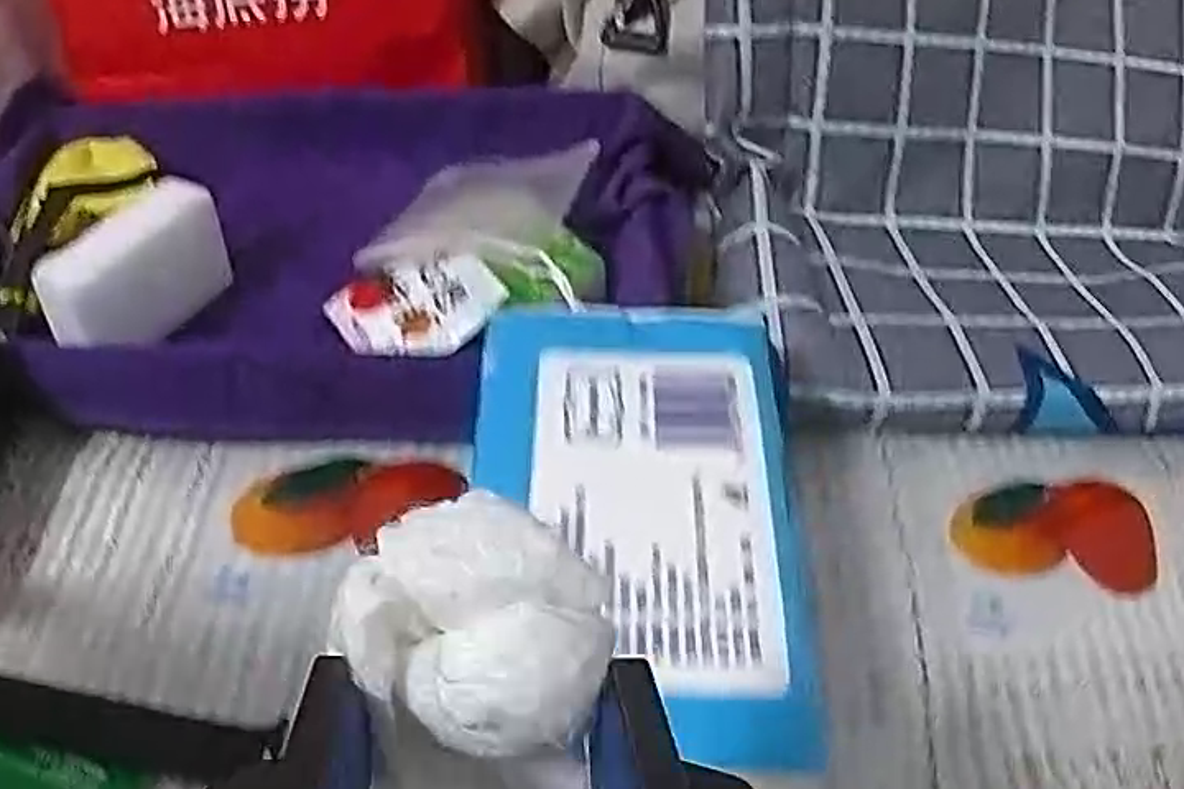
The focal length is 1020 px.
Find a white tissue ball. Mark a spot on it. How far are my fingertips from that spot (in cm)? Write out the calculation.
Where the fingertips would meet: at (489, 710), depth ≈ 12.9 cm
White tissue ball: at (510, 681), depth ≈ 11.4 cm
Ahead = object depth − fingertip depth = 11.4 − 12.9 = -1.5 cm
Right of the fingertips ≈ 0.2 cm
Down from the fingertips ≈ -0.8 cm
Straight-line distance = √(ahead² + right² + down²) = √((-1.5)² + 0.2² + (-0.8)²) = 1.7 cm
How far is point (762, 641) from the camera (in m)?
0.230
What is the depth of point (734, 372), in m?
0.293
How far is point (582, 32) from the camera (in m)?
0.483
